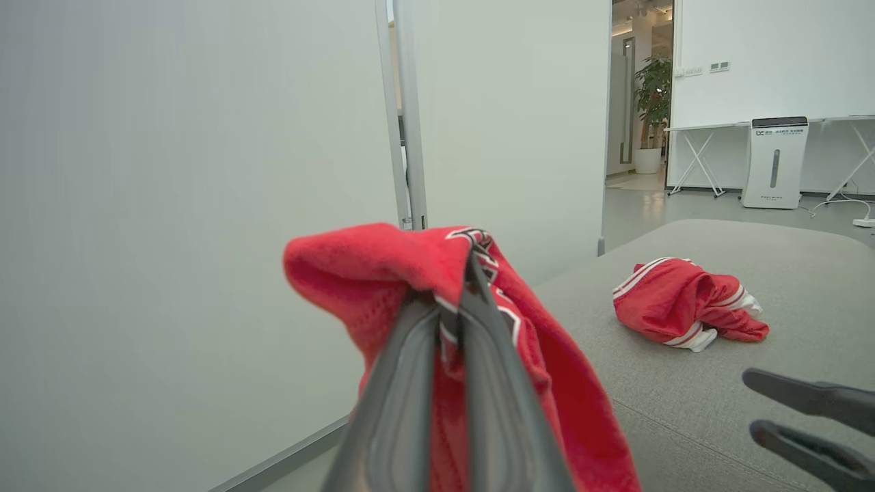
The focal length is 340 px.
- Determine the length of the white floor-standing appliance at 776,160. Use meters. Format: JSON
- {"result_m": 0.65}
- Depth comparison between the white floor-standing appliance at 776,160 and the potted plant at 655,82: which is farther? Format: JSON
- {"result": "potted plant"}
